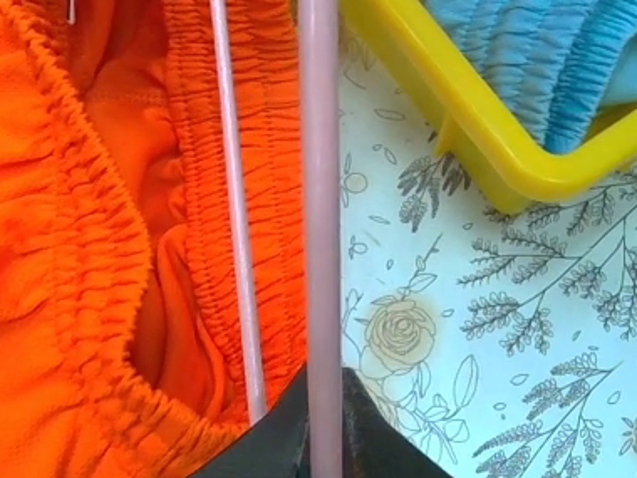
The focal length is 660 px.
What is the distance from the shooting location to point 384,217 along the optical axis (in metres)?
0.267

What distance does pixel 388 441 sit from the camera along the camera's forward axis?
0.094 metres

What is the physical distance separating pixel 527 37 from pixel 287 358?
5.41 inches

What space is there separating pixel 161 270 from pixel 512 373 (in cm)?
13.5

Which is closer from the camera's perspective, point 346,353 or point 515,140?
point 515,140

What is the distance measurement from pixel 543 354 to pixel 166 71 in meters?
0.181

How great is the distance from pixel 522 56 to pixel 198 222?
0.128m

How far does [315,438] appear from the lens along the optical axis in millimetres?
94

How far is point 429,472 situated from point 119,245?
0.147m

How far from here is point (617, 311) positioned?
25.4 cm

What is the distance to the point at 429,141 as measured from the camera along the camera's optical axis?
279 millimetres

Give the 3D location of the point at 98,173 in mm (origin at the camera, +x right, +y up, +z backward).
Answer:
(-69, 20, -209)

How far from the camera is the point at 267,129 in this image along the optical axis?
0.236 meters

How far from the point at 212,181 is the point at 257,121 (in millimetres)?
28

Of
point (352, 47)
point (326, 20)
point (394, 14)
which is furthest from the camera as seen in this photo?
point (352, 47)

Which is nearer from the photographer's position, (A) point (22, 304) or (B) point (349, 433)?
(B) point (349, 433)

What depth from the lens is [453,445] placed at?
0.236 metres

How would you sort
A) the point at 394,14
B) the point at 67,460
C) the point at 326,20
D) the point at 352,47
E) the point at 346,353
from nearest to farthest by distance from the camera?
1. the point at 326,20
2. the point at 67,460
3. the point at 394,14
4. the point at 346,353
5. the point at 352,47

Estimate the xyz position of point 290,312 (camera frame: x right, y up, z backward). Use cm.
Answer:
(-0.9, -2.4, -21.5)

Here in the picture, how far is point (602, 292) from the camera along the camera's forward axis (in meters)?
0.257

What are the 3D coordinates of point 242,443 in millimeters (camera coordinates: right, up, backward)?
(-11, -30, -94)

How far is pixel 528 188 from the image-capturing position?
0.209 meters

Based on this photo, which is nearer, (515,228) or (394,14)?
(394,14)
